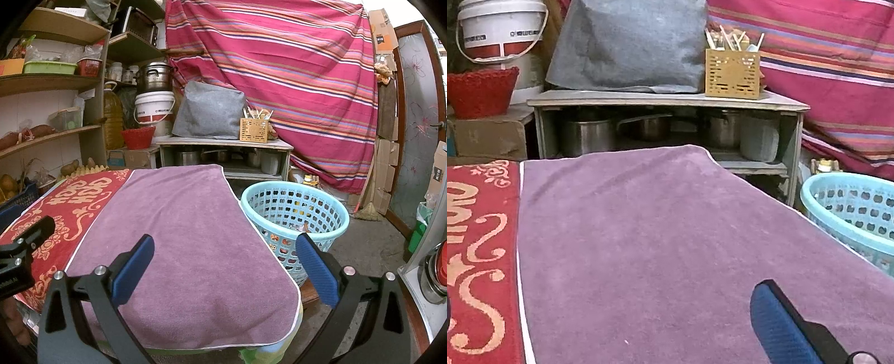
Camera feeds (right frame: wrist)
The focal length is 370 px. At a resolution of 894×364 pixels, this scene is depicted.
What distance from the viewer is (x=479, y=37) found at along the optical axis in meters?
0.970

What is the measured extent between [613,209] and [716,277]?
6.98 inches

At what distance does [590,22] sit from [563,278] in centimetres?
87.9

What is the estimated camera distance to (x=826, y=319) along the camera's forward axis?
265 mm

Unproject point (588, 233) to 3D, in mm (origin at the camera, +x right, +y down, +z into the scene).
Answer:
(-87, 56, 386)

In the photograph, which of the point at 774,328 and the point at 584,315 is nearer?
the point at 774,328

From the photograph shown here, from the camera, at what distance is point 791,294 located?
0.299 m

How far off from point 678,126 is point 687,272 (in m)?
0.992

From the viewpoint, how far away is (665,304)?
283 mm

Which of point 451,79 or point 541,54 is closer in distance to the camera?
point 451,79

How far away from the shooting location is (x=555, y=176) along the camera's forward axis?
537 mm

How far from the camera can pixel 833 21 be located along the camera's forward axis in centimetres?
123.7

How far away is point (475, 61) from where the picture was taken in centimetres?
99.4

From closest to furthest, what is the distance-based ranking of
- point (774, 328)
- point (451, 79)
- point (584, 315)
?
point (774, 328) → point (584, 315) → point (451, 79)

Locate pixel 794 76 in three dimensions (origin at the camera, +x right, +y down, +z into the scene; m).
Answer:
(0.481, -0.387, 1.293)

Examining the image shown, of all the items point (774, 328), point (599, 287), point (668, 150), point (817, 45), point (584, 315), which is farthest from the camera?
point (817, 45)

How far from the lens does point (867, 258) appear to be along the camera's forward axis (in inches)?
13.98

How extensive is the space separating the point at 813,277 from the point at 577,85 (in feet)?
3.187

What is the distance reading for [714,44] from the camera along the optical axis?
100.2 cm

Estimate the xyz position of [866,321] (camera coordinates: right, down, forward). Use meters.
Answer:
(0.170, 0.112, 0.260)

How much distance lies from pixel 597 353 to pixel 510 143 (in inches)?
27.91

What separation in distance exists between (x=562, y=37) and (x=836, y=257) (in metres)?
1.023

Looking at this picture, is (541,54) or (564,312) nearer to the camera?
(564,312)
